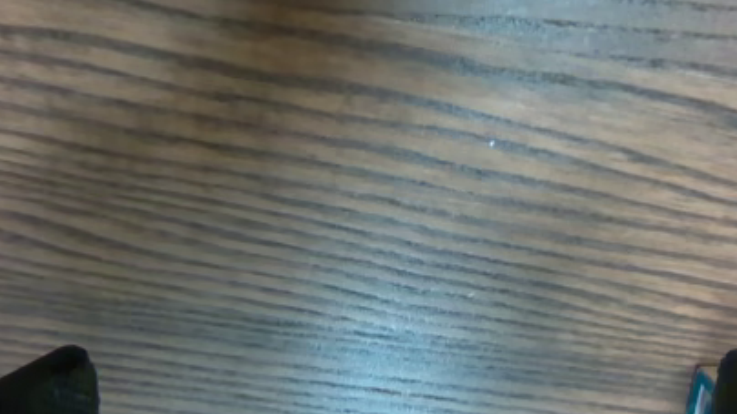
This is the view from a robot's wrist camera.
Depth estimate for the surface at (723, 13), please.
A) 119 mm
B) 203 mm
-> A
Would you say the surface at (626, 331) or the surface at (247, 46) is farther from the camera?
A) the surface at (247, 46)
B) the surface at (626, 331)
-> B
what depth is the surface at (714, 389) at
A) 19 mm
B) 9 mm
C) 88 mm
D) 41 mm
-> C
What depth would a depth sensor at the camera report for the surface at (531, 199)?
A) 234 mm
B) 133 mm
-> B
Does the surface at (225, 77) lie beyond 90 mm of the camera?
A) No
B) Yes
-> B
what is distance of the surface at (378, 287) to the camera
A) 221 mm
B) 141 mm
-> B
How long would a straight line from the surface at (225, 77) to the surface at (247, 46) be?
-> 8 mm
